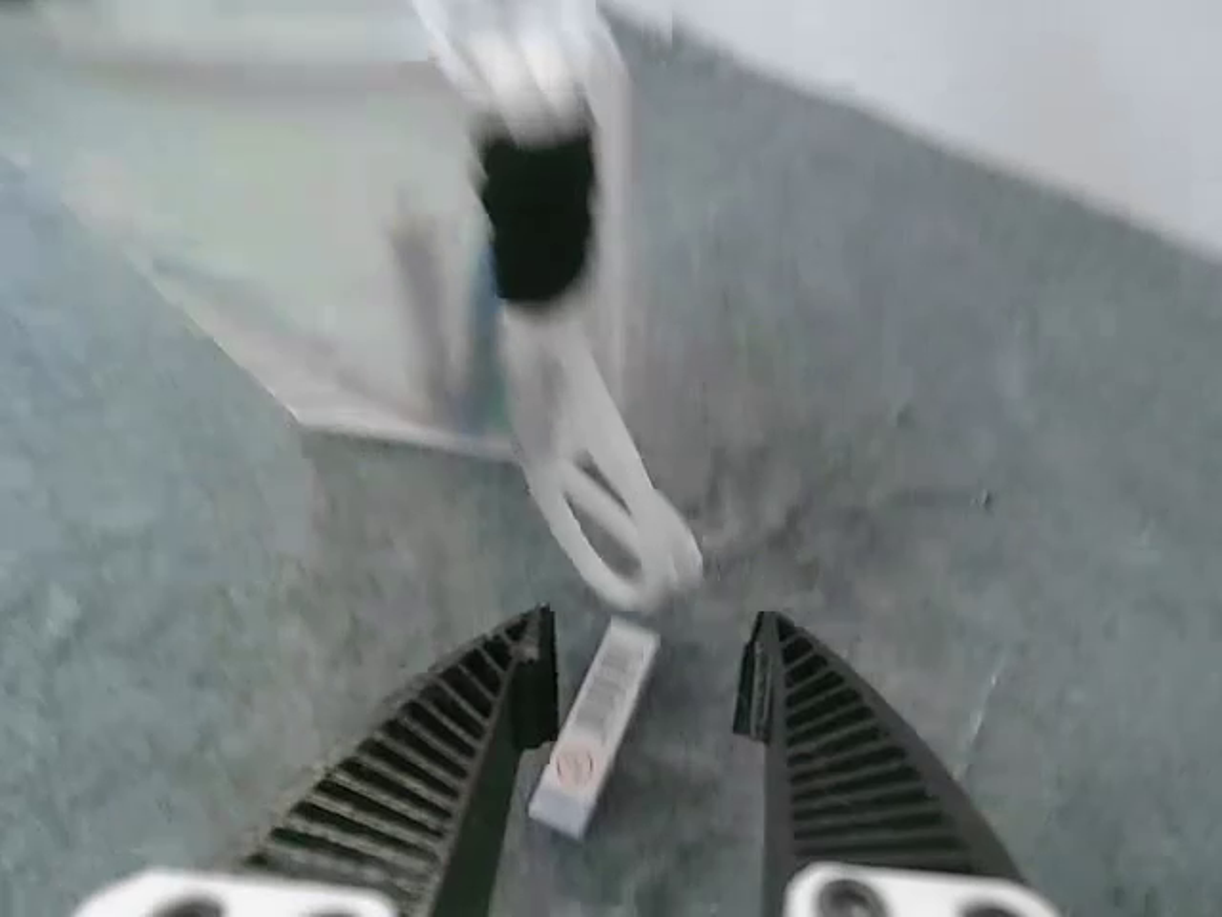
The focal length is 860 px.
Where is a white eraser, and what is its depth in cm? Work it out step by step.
Location: (566, 793)
Edges: (552, 828), (637, 628)
Apparent size = √((637 − 552)² + (828 − 628)²) = 217 px
True size ≈ 5.6 cm
Depth = focal length × true size / apparent size = 860 × 5.6 / 217 = 22.2 cm
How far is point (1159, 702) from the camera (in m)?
0.245
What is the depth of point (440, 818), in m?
0.087
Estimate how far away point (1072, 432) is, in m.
0.292
